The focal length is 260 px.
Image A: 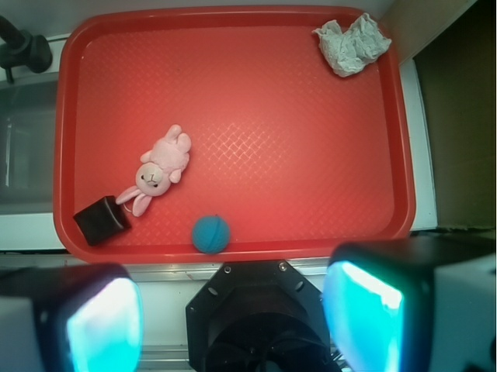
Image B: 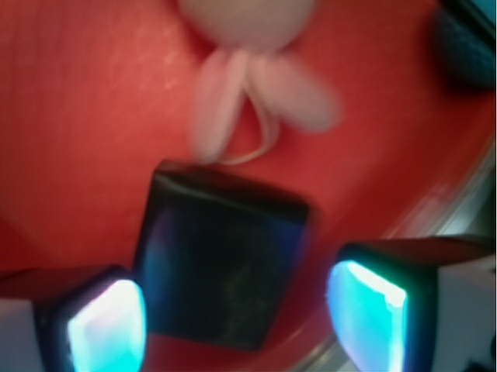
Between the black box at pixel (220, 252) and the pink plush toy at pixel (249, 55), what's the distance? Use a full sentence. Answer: Taking depth into account, the black box at pixel (220, 252) and the pink plush toy at pixel (249, 55) are 5.2 centimetres apart.
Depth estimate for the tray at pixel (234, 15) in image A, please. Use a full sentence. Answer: Looking through the camera, the tray at pixel (234, 15) in image A is about 30.6 centimetres away.
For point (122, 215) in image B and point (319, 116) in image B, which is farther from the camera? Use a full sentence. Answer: Measured from the camera, the farther of point (122, 215) in image B and point (319, 116) in image B is point (122, 215) in image B.
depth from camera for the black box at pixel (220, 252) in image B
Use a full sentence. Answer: Relative to the camera, the black box at pixel (220, 252) in image B sits at a depth of 6.7 centimetres.
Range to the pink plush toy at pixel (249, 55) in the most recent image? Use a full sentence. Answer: The camera's distance to the pink plush toy at pixel (249, 55) in the most recent image comes out to 6.6 centimetres.
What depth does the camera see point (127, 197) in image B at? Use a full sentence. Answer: Point (127, 197) in image B lies at roughly 8.4 centimetres from the camera.
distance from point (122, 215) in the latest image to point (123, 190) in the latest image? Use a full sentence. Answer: The segment joining point (122, 215) in the latest image and point (123, 190) in the latest image has a length of 0.8 centimetres.
